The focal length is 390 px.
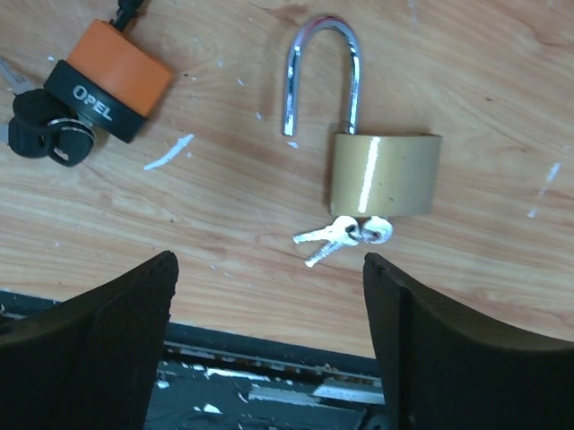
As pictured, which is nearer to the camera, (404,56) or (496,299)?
(404,56)

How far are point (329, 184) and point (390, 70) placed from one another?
0.077 m

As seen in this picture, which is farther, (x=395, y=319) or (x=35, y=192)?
(x=35, y=192)

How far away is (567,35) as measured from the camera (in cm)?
23.9

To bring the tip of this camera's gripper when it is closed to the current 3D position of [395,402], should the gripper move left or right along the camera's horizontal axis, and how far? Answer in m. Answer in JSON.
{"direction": "right", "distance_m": 0.037}

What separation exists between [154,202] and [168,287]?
0.336 ft

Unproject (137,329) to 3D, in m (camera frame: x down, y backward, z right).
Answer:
(0.033, -0.109, -0.042)

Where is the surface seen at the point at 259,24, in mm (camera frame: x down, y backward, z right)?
(-102, -204, -15)

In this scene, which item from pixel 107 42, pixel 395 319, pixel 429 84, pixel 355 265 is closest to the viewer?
pixel 395 319

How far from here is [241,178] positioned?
0.762ft

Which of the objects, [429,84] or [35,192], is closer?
[35,192]

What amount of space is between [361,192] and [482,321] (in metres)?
0.152

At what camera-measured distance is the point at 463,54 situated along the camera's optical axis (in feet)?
0.757

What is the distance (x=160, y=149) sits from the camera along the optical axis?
8.54 inches

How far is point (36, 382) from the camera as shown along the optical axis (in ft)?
0.214

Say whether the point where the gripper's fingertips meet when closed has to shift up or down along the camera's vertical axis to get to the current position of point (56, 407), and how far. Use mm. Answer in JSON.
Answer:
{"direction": "down", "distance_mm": 17}

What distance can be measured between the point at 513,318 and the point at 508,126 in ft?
0.535

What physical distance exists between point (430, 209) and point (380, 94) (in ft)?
0.264

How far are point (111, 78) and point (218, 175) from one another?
0.076m

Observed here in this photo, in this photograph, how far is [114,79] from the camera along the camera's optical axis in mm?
180

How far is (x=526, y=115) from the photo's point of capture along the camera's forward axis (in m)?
0.253

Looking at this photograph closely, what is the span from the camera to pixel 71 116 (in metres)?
0.186

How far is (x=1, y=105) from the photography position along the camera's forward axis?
0.194m

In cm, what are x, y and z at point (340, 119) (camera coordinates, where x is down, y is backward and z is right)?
(-5.7, -23.1, 3.2)

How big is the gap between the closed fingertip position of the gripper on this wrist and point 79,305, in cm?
7.2

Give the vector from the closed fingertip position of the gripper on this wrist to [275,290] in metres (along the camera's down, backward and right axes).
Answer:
(0.033, -0.115, -0.001)

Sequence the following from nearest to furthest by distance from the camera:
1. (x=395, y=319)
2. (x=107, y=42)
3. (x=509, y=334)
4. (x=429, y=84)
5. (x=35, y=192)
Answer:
(x=509, y=334) < (x=395, y=319) < (x=107, y=42) < (x=35, y=192) < (x=429, y=84)
